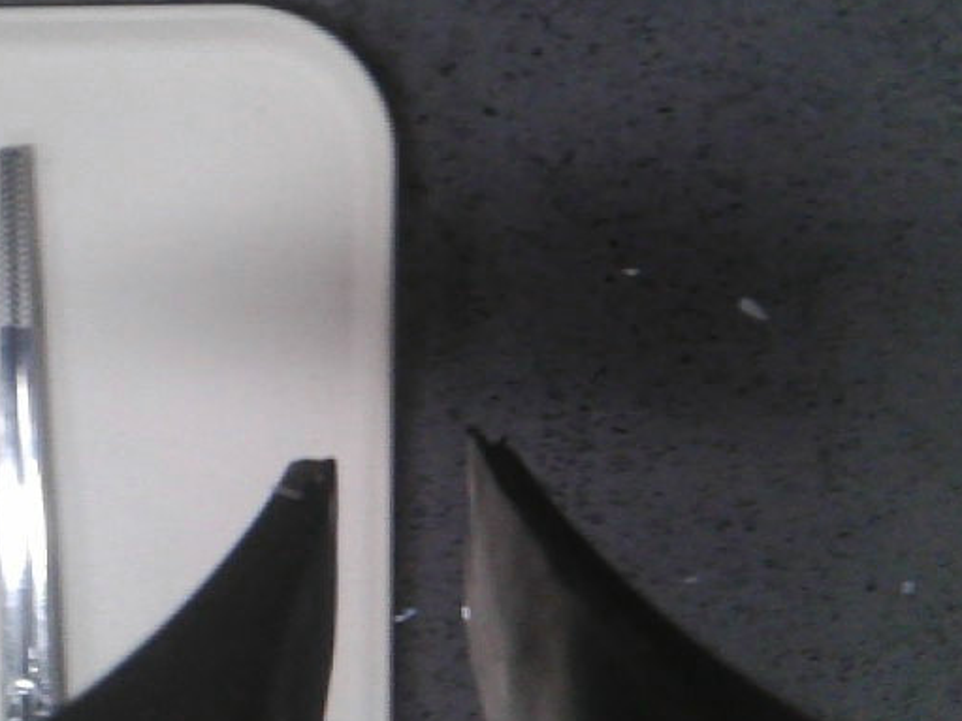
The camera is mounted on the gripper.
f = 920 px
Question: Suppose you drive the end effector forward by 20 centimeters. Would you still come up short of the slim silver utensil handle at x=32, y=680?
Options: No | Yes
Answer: No

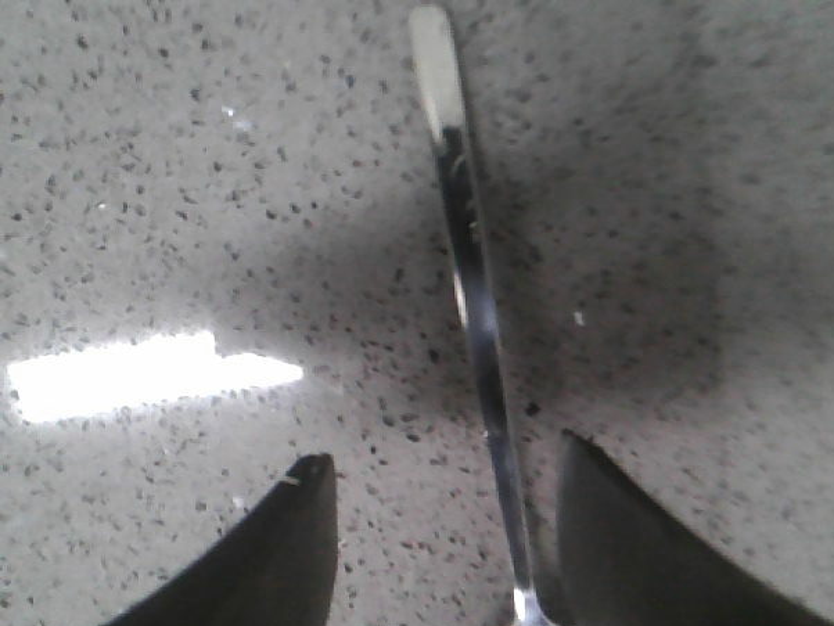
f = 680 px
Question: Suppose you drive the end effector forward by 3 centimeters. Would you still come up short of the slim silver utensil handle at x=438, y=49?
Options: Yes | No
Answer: Yes

